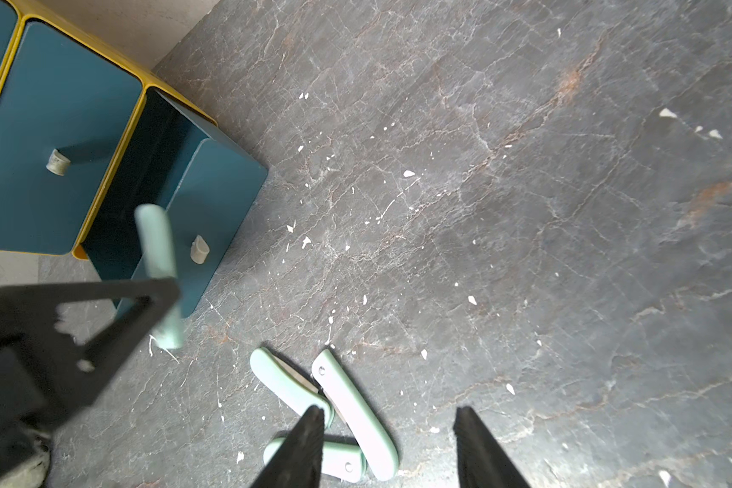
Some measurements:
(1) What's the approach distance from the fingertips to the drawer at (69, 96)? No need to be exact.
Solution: Around 8 in forward.
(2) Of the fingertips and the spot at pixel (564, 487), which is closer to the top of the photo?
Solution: The fingertips are nearer the top of the photo than the spot at pixel (564, 487).
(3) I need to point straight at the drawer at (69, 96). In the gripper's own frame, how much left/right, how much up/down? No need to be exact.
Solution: Shift 11 in left and 4 in up.
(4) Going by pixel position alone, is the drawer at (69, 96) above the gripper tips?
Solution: Yes.
